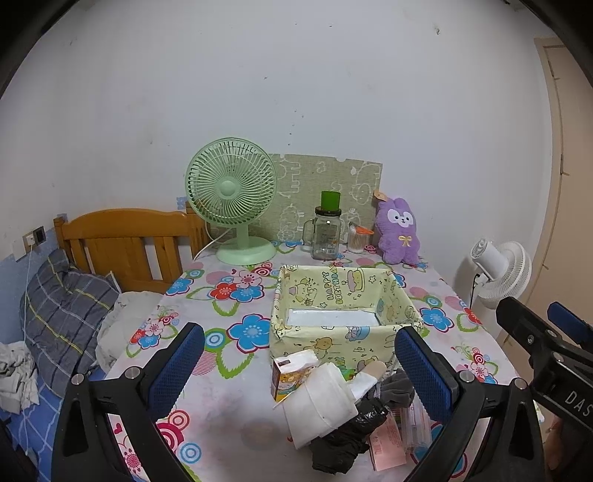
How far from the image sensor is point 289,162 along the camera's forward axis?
0.66 m

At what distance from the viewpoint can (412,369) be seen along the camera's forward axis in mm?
85

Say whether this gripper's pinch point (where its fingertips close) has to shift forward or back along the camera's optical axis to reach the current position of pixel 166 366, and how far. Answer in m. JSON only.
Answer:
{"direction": "back", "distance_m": 0.061}

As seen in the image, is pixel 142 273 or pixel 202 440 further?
pixel 142 273

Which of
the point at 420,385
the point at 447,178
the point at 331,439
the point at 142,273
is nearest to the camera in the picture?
the point at 420,385

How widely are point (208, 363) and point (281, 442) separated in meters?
0.16

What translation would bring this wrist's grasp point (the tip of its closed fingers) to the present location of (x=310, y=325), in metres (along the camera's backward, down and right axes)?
(-0.252, 0.079, 0.020)

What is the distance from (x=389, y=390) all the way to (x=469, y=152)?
874 millimetres

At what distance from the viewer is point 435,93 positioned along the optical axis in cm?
53.1

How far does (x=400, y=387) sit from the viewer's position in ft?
0.72

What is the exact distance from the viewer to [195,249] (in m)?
0.72

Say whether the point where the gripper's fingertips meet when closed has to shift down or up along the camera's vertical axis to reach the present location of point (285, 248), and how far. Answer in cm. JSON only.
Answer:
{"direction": "up", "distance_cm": 6.8}

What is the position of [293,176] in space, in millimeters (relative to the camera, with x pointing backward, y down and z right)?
(-678, -257, -18)

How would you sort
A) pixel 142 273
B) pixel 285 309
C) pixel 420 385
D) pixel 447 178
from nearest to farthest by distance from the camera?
pixel 420 385 → pixel 285 309 → pixel 447 178 → pixel 142 273

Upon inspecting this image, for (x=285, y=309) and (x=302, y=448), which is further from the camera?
(x=285, y=309)

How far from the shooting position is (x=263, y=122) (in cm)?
60.1

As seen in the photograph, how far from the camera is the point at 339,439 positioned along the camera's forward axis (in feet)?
0.59

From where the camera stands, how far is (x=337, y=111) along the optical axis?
23.08 inches

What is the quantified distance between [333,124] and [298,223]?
341mm

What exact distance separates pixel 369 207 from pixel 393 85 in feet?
1.45

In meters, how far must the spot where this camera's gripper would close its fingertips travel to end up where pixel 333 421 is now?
0.14

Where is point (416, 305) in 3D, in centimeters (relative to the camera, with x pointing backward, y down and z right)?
(-44.8, 10.1, 25.9)

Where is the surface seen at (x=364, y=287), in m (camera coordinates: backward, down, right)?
(-0.393, 0.050, 0.116)

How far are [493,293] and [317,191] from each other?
75.3 centimetres

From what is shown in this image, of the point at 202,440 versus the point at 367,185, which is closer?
the point at 202,440

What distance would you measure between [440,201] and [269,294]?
0.69 metres

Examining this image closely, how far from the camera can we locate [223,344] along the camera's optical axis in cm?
33.9
